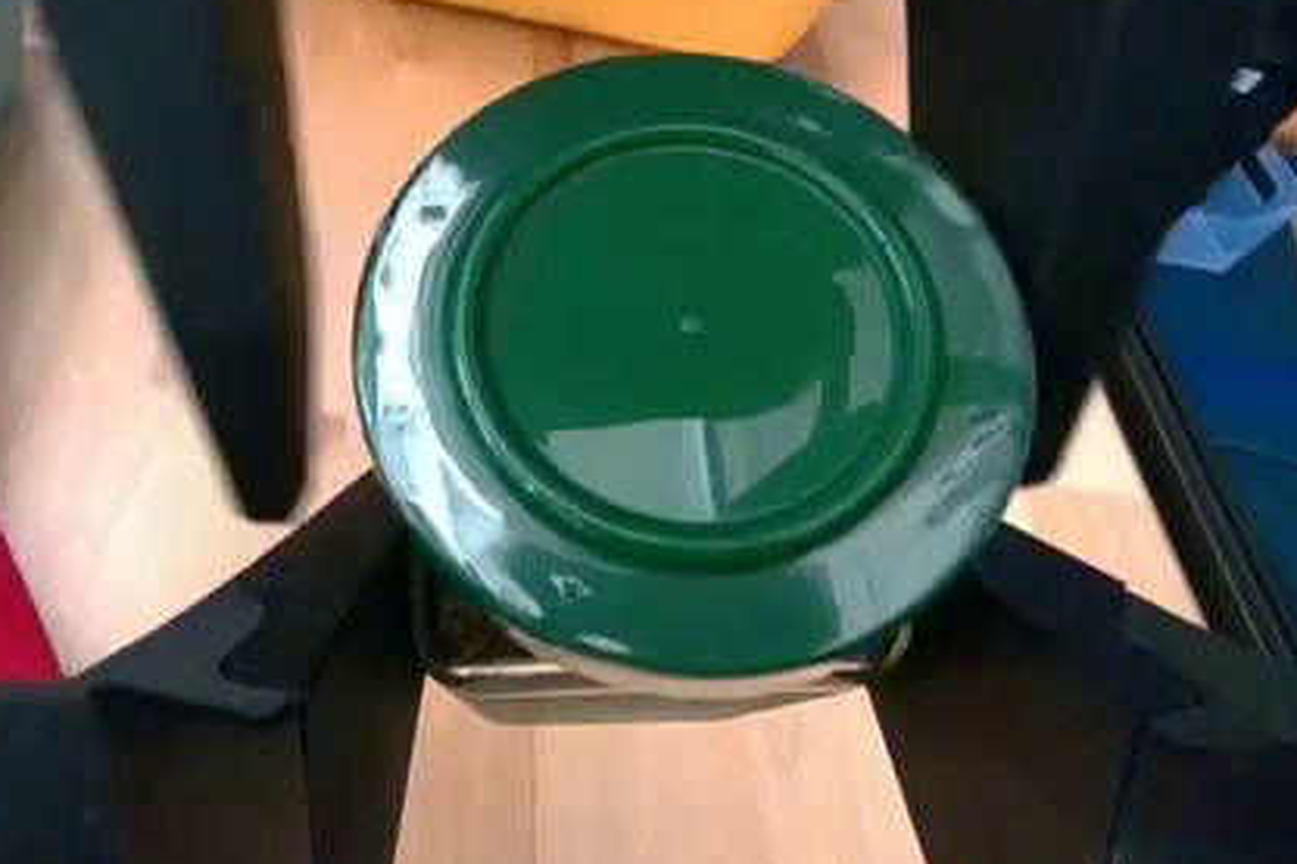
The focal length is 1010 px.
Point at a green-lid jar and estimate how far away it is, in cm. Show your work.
Location: (693, 350)
Edges: (372, 458), (1021, 305)
Size in pixels = √((1021 − 372)² + (458 − 305)²) = 667 px
True size ≈ 4.4 cm
Distance = focal length × true size ÷ size in pixels = 1010 × 4.4 ÷ 667 = 6.7 cm
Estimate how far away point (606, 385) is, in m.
0.06
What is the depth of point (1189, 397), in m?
0.32
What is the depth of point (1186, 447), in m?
0.31
